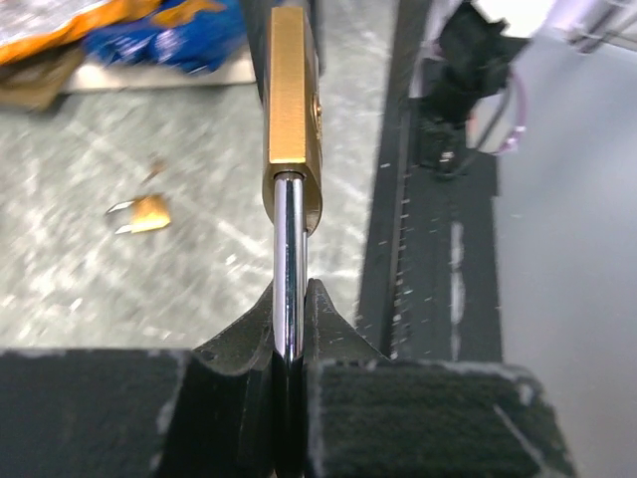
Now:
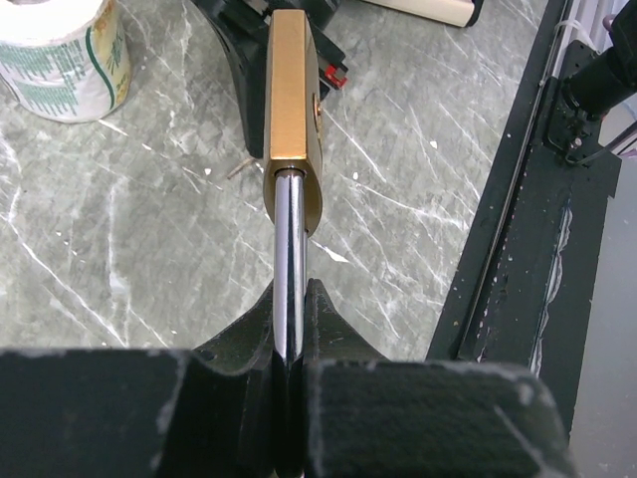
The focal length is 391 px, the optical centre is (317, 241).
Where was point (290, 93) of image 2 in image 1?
moved
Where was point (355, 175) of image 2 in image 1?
[232, 258]
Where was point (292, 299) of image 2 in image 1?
moved
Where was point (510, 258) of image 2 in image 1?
[408, 291]
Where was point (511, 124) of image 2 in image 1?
[383, 155]
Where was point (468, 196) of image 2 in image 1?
[352, 242]
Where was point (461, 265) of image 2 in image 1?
[363, 310]
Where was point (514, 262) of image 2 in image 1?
[413, 293]
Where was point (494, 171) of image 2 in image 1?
[376, 207]
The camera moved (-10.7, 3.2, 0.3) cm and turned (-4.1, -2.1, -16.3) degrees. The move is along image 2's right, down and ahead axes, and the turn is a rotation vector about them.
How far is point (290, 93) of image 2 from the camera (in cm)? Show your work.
Match in image 1: it moved, so can't triangulate
Depth ≈ 9.2 cm
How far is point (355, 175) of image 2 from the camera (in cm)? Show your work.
Match in image 1: (232, 258)
Lens distortion: small
With the camera's turn undone = (232, 258) rotated by (4.1, 2.1, 16.3) degrees = (249, 208)
Shift in x = 249 − 355 = -106 px
Pixels from centre = 249 − 317 = -68 px
Depth = (focal length × move right − pixels from centre × move ahead) / shift = (391 × (-10.7) − (-68) × 0.3) / (-106) = (-4183.7 − (-20.4)) / (-106) = -4163.3 / (-106) = 39.3 cm
